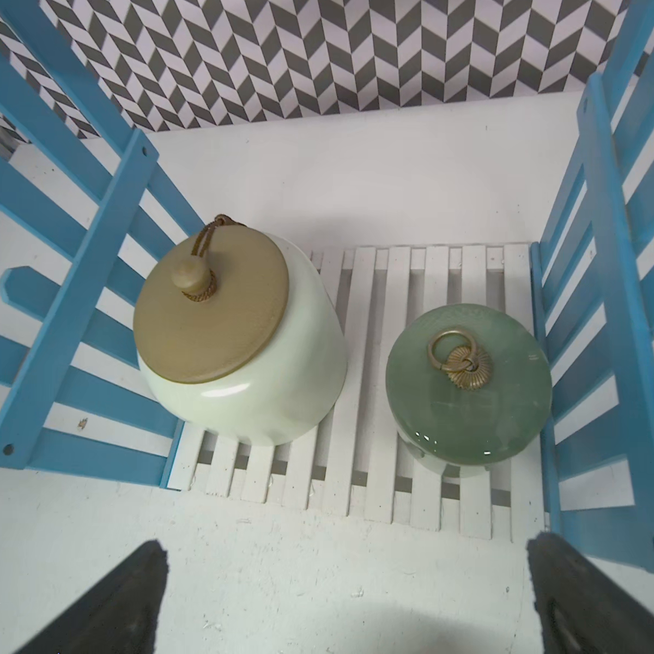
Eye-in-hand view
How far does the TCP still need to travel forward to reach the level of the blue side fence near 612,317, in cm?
I'd say 8.4 centimetres.
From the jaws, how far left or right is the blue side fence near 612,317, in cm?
Maybe 12.1 centimetres to the right.
